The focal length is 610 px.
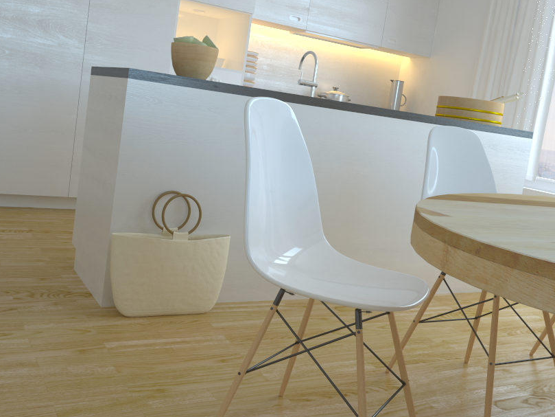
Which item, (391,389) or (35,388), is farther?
(391,389)

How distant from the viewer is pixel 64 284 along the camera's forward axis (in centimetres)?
262

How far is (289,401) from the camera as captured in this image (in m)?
1.90

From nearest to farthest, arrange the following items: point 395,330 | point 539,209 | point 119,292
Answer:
1. point 539,209
2. point 395,330
3. point 119,292

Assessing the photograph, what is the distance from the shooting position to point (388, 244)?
314cm

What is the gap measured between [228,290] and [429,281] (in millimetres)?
1220

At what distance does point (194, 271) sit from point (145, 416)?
82 centimetres

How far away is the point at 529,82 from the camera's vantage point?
15.1 feet

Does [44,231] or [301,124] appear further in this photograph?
[44,231]

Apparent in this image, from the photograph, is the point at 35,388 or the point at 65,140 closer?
the point at 35,388

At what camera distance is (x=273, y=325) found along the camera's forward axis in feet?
8.29

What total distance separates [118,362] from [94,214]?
0.82 m

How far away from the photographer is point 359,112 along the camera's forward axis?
2.87 meters

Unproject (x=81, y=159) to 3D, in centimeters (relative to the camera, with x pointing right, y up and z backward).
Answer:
(-92, 23, -284)

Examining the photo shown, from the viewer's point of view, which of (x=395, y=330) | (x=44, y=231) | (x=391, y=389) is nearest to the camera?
(x=395, y=330)

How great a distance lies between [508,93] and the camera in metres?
4.76

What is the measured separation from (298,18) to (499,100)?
79.4 inches

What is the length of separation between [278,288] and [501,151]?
1535 mm

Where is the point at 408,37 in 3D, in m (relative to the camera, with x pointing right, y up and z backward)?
(1.19, 1.55, -5.47)

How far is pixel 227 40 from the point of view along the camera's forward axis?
187 inches

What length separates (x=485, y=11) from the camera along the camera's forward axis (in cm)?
512

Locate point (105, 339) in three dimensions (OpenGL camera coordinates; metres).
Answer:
(-0.60, -0.46, -2.13)

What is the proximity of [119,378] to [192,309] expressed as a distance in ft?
2.10
